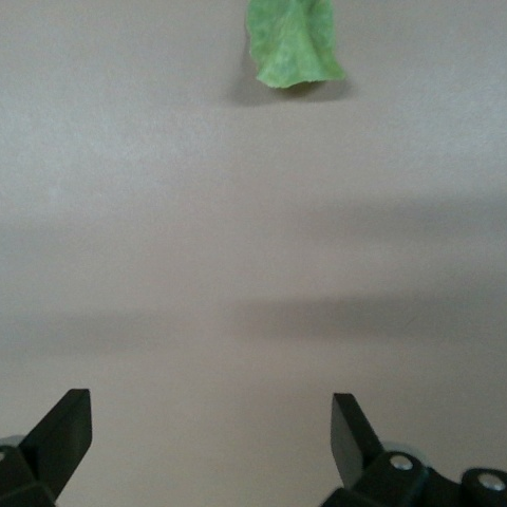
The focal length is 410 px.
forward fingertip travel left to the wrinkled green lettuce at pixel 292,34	11cm.
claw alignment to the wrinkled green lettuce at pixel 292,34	Right by 4cm; up by 20cm.
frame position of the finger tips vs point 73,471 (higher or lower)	Higher.
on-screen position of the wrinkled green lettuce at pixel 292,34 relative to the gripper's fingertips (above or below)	Above.
